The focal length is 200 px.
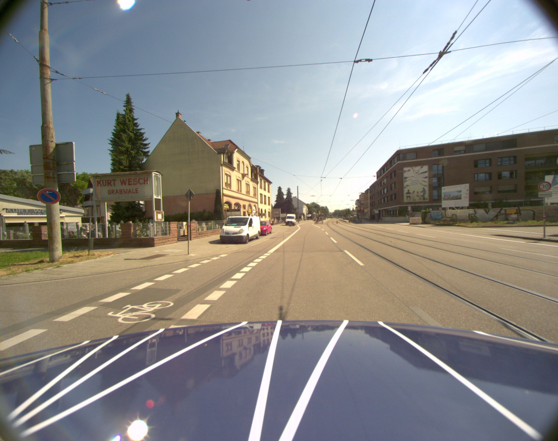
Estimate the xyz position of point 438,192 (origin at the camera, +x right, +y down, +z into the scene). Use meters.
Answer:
(36.43, -6.91, 45.06)

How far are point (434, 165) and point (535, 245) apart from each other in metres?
43.3

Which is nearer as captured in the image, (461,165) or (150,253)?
(150,253)

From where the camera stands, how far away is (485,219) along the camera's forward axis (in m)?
25.5

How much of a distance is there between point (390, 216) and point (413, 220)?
20.1 metres

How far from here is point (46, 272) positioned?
6.52 meters

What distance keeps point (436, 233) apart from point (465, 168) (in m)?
38.5

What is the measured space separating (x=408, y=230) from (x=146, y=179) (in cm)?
2434

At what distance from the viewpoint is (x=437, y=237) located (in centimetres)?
1419

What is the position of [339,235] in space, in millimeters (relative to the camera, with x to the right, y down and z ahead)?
(5253, 1130, 17382)

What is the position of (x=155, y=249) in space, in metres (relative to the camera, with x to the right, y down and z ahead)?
(-7.10, 1.52, 11.19)

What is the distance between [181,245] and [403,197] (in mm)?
50369

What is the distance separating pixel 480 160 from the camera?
139 ft

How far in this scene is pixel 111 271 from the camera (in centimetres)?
669

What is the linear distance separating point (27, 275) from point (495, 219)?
3964cm

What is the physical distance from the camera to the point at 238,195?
31.6m

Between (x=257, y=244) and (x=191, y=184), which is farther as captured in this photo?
(x=191, y=184)

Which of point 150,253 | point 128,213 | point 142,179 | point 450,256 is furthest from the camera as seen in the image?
point 128,213

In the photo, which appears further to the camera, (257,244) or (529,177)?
(529,177)

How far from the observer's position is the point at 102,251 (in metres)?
10.9

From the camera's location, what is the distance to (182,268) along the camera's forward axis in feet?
22.8

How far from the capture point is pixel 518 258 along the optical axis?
23.1 ft

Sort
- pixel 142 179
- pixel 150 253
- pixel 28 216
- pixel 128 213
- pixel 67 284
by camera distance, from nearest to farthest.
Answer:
pixel 67 284 < pixel 150 253 < pixel 142 179 < pixel 28 216 < pixel 128 213
